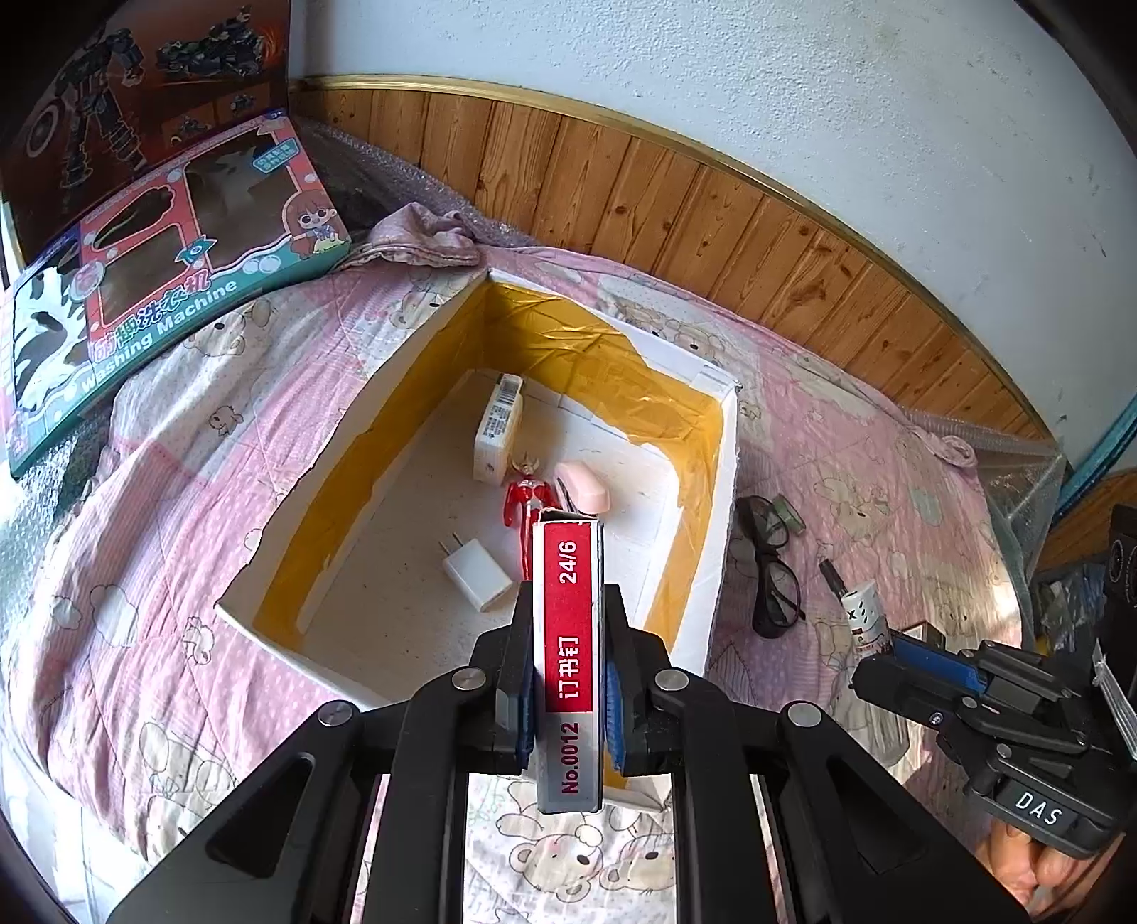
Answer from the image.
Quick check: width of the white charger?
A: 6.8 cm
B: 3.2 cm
B

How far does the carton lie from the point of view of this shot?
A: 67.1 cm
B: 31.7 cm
B

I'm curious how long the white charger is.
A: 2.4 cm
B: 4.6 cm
B

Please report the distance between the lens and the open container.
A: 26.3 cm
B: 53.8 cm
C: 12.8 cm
A

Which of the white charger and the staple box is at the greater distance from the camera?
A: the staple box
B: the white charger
B

